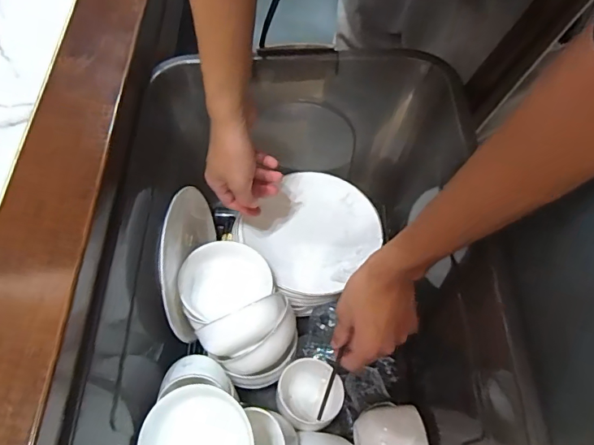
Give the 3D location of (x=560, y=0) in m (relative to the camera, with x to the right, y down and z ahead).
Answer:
(0.213, -0.181, 0.388)

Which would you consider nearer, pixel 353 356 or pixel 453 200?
pixel 453 200

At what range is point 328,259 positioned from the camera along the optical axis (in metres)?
0.61

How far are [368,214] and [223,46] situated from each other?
0.32m

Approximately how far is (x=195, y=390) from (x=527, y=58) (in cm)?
44.6

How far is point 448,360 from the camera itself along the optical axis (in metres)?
0.52

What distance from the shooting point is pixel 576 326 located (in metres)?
0.33

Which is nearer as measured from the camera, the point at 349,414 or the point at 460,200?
the point at 460,200

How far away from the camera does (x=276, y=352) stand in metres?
0.49

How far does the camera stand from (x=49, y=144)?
15.25 inches

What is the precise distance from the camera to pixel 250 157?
473 millimetres

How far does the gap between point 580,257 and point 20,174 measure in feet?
1.45

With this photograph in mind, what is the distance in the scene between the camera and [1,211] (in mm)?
353

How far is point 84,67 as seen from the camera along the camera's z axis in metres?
0.44

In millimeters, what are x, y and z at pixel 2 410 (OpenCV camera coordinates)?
(-193, 123, 282)

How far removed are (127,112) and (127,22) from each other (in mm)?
112

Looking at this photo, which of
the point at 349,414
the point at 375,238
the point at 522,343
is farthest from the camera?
the point at 375,238

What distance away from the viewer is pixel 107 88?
0.42m

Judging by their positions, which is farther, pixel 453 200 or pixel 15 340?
pixel 453 200

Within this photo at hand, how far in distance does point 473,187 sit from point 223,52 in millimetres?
238

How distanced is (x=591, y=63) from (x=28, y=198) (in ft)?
1.32

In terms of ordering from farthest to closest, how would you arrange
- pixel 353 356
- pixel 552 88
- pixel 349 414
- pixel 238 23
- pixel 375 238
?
1. pixel 375 238
2. pixel 349 414
3. pixel 353 356
4. pixel 238 23
5. pixel 552 88

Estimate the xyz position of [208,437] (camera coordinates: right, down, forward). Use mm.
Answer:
(-84, 203, 422)
